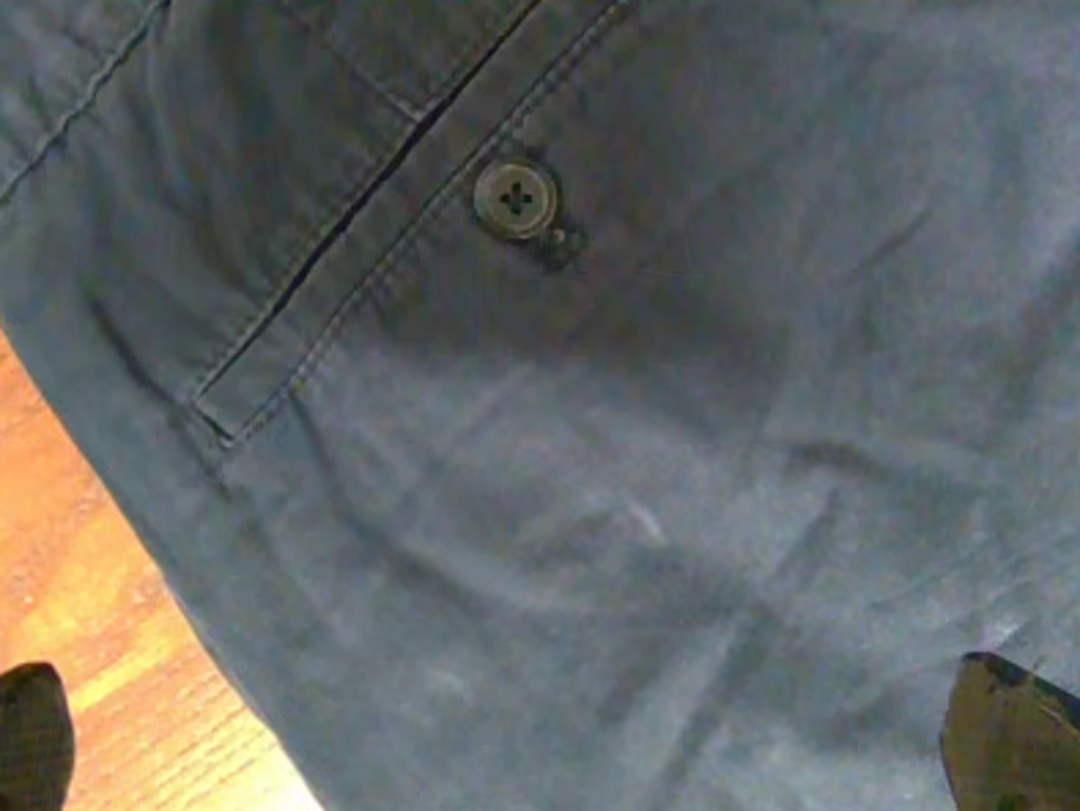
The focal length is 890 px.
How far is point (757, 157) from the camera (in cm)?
16.0
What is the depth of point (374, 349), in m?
0.169
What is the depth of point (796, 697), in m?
0.163
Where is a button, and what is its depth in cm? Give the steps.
Pixel: (516, 195)
Edge pixels: (475, 200), (557, 200)
Apparent size = 557 - 475 = 82 px
True size ≈ 1.5 cm
Depth = focal length × true size / apparent size = 890 × 1.5 / 82 = 16.3 cm
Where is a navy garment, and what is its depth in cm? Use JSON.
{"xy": [601, 494], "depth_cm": 16.6}
